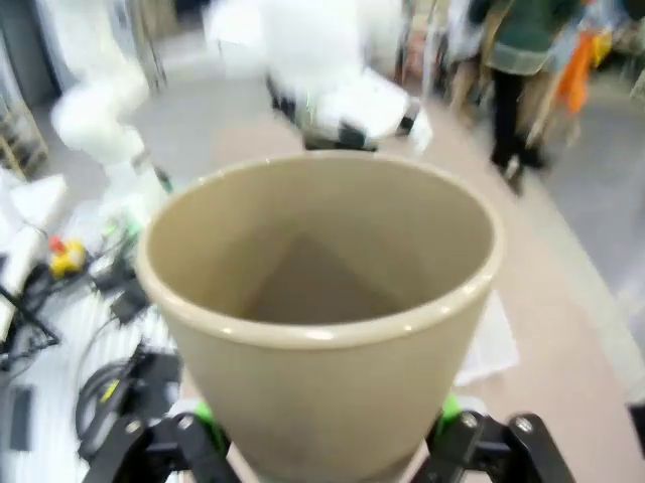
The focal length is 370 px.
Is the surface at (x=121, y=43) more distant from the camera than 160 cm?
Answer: yep
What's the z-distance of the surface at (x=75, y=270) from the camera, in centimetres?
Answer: 70.5
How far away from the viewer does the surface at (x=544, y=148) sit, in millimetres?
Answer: 2131
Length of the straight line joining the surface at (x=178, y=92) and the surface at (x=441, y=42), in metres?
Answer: 2.344
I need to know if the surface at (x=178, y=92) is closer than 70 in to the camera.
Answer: nope
